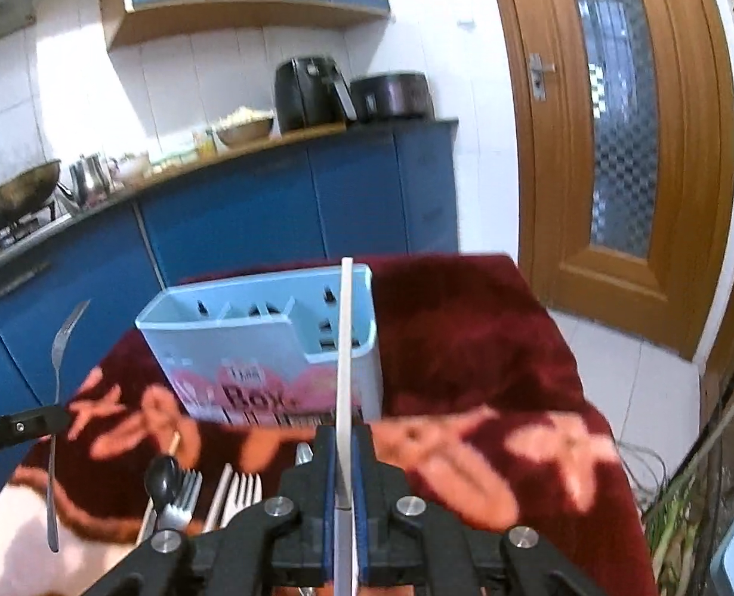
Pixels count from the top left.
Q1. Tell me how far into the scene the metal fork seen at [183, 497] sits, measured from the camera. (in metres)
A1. 0.216

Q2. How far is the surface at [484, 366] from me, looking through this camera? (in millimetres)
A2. 320

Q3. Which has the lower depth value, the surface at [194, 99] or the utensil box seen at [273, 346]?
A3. utensil box seen at [273, 346]

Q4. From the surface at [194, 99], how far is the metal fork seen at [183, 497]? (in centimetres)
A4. 131.0

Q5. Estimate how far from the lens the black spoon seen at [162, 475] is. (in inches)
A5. 8.5

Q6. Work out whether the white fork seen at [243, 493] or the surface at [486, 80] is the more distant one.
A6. surface at [486, 80]

